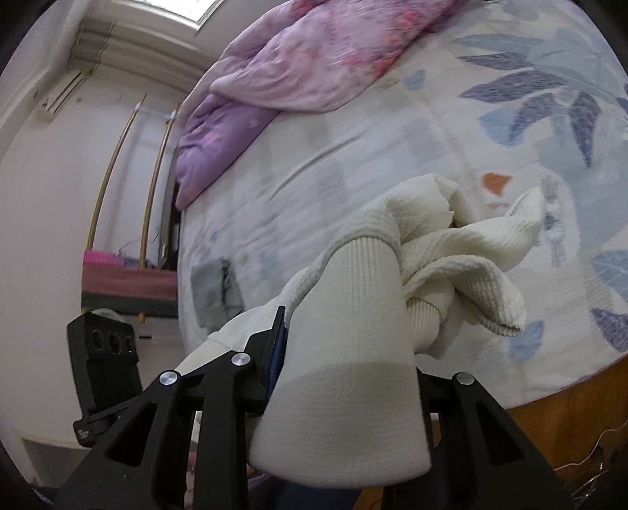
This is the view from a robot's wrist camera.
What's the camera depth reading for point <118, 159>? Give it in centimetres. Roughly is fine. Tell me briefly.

177 centimeters or so.

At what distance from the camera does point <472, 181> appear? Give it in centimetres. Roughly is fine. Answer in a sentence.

I'd estimate 34 centimeters.

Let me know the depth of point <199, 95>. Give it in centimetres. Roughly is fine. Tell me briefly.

Close to 108 centimeters.

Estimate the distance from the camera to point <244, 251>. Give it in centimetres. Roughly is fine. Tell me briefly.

75 centimeters from the camera.

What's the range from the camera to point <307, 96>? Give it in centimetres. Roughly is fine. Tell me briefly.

65 centimeters from the camera.

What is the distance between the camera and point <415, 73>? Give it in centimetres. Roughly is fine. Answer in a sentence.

Point <415, 73> sits about 43 centimeters away.

